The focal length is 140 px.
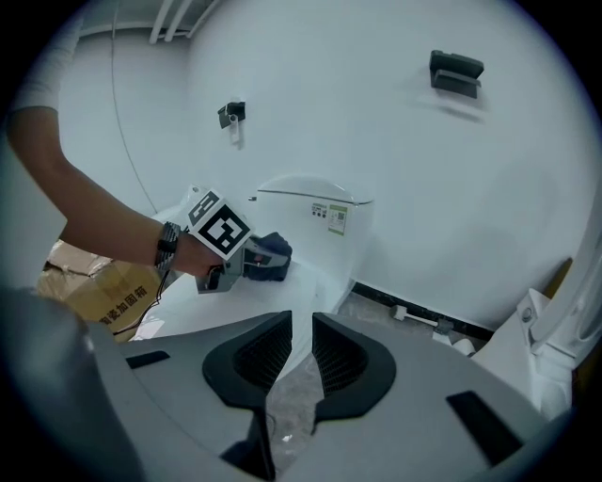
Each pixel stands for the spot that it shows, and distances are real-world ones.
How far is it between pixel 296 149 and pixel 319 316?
736 millimetres

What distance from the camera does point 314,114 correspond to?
48.8 centimetres

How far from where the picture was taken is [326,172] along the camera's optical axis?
59.9 cm

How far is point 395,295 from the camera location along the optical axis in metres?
0.679

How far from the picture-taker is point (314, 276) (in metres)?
0.329

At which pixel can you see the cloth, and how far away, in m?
[275, 249], 0.283 m

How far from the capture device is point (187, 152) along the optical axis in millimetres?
1130

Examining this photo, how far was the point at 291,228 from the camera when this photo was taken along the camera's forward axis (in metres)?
0.448

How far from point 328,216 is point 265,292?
0.783ft

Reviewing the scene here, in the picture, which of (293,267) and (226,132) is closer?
(293,267)

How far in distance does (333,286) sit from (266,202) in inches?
13.57

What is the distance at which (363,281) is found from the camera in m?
0.765

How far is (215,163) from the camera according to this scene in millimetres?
1017

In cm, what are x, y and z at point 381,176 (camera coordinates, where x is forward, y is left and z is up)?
(48.2, -29.4, 26.2)

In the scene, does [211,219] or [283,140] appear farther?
[283,140]

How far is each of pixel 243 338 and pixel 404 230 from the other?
0.649 m

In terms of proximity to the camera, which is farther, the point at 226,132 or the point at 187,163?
the point at 187,163

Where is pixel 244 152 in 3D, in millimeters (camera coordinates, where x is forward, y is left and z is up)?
(806, 408, 606)
